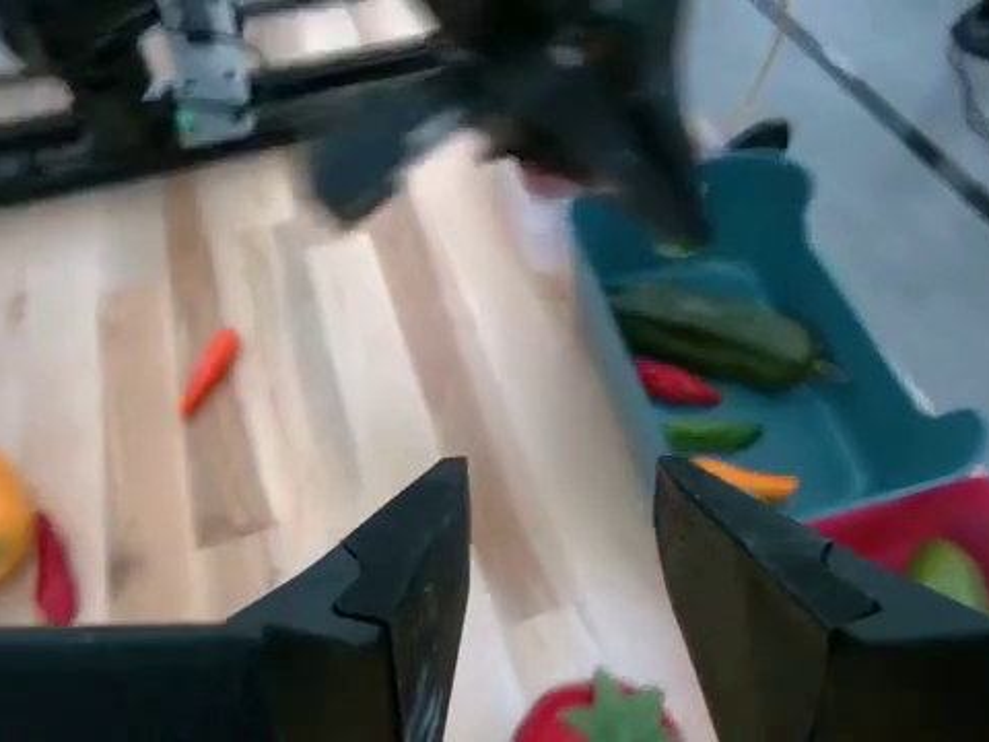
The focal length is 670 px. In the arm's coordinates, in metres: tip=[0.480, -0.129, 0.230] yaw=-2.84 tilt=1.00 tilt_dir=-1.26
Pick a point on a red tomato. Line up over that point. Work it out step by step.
Red tomato: at (594, 710)
Where the gripper would land: (530, 704)
Gap right in the image: about 0.023 m
Gap up in the image: about -0.004 m
Image right, in the arm's axes = (cos(yaw), sin(yaw)) = (cos(-2.84), sin(-2.84)) = (-0.955, -0.297)
Image up, in the arm's axes = (-sin(yaw), cos(yaw)) = (0.297, -0.955)
Move = gap right * image right + gap up * image up = 0.023 * (-0.955, -0.297) + (-0.004) * (0.297, -0.955) = (-0.023, -0.003) m
Goal = tip + move = (0.480, -0.129) + (-0.023, -0.003) = (0.457, -0.132) m
Distance to move = sqrt((-0.023)^2 + (-0.003)^2) = 0.023 m
Already lined up (within 0.02 m)? 0.023 >= 0.02, so no
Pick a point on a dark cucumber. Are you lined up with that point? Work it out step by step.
Dark cucumber: at (718, 328)
Where the gripper would land: (530, 704)
Gap right in the image: about 0.107 m
Gap up in the image: about 0.189 m
Image right, in the arm's axes = (cos(yaw), sin(yaw)) = (cos(-2.84), sin(-2.84)) = (-0.955, -0.297)
Image up, in the arm's axes = (-sin(yaw), cos(yaw)) = (0.297, -0.955)
Move = gap right * image right + gap up * image up = 0.107 * (-0.955, -0.297) + 0.189 * (0.297, -0.955) = (-0.046, -0.212) m
Goal = tip + move = (0.480, -0.129) + (-0.046, -0.212) = (0.434, -0.341) m
Distance to move = sqrt((-0.046)^2 + (-0.212)^2) = 0.217 m
Lined up (within 0.02 m)? 0.217 >= 0.02, so no
